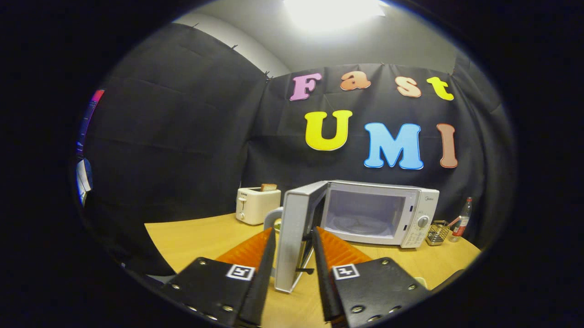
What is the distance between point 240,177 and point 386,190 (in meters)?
0.967

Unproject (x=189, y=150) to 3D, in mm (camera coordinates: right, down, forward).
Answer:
(-599, -95, 728)

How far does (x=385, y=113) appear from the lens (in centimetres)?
73.3

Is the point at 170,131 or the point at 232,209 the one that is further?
the point at 232,209

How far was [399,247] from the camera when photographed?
13.02 inches

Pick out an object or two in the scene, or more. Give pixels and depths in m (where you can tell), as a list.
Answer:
- bright ceiling light (331, 10)
- glass turntable (361, 226)
- bottle (461, 219)
- white microwave (382, 214)
- small wire basket (438, 232)
- light wooden table (205, 237): 0.398 m

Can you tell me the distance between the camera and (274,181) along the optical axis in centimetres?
102.4

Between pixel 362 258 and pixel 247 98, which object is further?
pixel 247 98

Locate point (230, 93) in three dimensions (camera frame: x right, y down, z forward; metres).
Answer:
(-0.451, -0.593, 0.916)

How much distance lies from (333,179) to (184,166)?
2.865 ft

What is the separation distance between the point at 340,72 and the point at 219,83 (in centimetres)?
93.0

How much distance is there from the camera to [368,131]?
0.773 m

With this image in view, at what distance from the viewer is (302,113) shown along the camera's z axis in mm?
1023

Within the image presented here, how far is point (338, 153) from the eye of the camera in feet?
2.784

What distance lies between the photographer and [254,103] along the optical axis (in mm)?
1132

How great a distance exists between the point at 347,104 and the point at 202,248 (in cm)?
112.0

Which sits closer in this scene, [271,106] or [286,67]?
[271,106]

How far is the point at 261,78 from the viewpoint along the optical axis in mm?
1173
